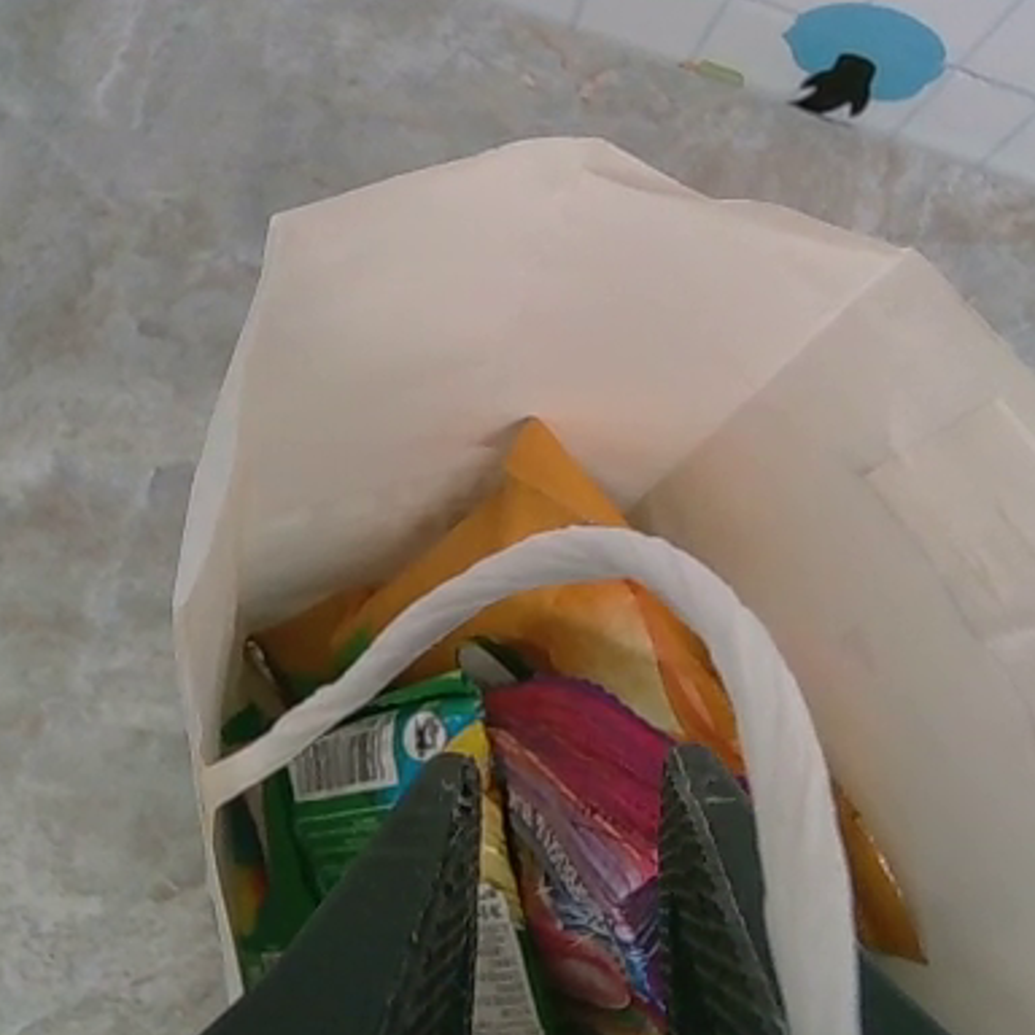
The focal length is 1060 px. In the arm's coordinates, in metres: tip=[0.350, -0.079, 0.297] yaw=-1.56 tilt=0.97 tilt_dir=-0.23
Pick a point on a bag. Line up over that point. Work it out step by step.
Bag: at (508, 300)
Where the gripper would land: (278, 905)
Error right in the image ~ 0.013 m
Error up in the image ~ 0.100 m
Image right, in the arm's axes = (cos(yaw), sin(yaw)) = (cos(-1.56), sin(-1.56)) = (0.011, -1.000)
Image up, in the arm's axes = (-sin(yaw), cos(yaw)) = (1.000, 0.011)
Move = error right * image right + error up * image up = 0.013 * (0.011, -1.000) + 0.100 * (1.000, 0.011) = (0.100, -0.012) m
Target = tip + move = (0.350, -0.079) + (0.100, -0.012) = (0.450, -0.091) m
Distance to move = sqrt(0.100**2 + (-0.012)**2) = 0.101 m
Lined up before moving (within 0.02 m)? 0.101 >= 0.02, so no
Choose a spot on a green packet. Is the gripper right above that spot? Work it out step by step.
Green packet: at (346, 772)
Where the gripper would land: (278, 905)
Error right in the image ~ 0.003 m
Error up in the image ~ 0.027 m
Image right, in the arm's axes = (cos(yaw), sin(yaw)) = (cos(-1.56), sin(-1.56)) = (0.011, -1.000)
Image up, in the arm's axes = (-sin(yaw), cos(yaw)) = (1.000, 0.011)
Move = error right * image right + error up * image up = 0.003 * (0.011, -1.000) + 0.027 * (1.000, 0.011) = (0.027, -0.003) m
Target = tip + move = (0.350, -0.079) + (0.027, -0.003) = (0.377, -0.082) m
Distance to move = sqrt(0.027**2 + (-0.003)**2) = 0.027 m
Lined up (within 0.02 m)? 0.027 >= 0.02, so no
